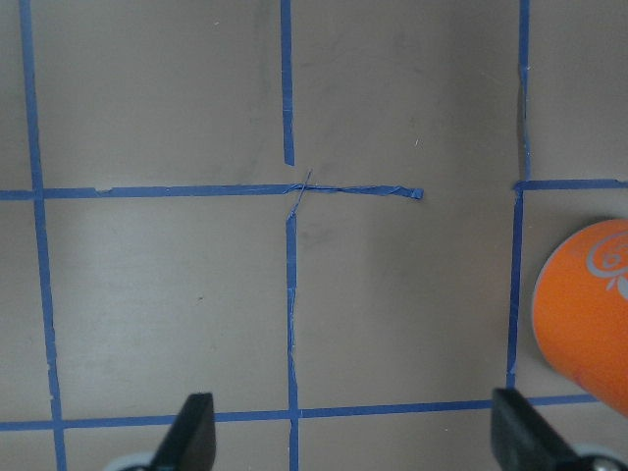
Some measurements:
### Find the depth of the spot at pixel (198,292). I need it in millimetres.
It's roughly 461 millimetres from the lens.

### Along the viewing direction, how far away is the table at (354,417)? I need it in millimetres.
The camera is 488 millimetres from the table at (354,417).

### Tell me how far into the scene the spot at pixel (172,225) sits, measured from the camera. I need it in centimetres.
Estimated at 45.1 centimetres.

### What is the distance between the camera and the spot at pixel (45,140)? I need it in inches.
It's about 17.1 inches away.

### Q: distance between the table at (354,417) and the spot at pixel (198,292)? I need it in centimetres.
They're about 21.3 centimetres apart.

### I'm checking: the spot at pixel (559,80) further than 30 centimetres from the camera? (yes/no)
yes

